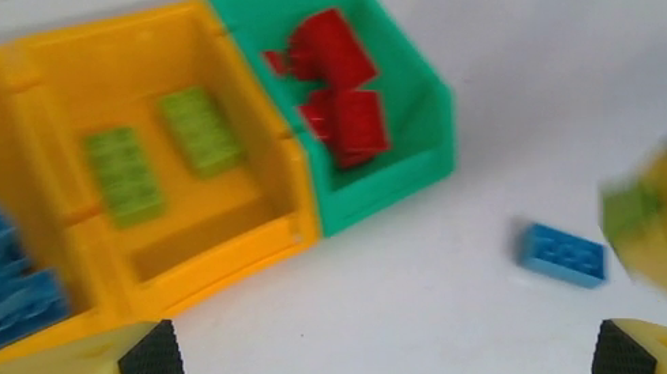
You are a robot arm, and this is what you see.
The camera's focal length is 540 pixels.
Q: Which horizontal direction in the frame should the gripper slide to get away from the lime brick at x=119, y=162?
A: Right
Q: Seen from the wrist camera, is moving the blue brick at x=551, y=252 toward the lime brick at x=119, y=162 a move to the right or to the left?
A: Left
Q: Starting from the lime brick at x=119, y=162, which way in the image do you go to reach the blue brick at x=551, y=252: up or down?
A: Down
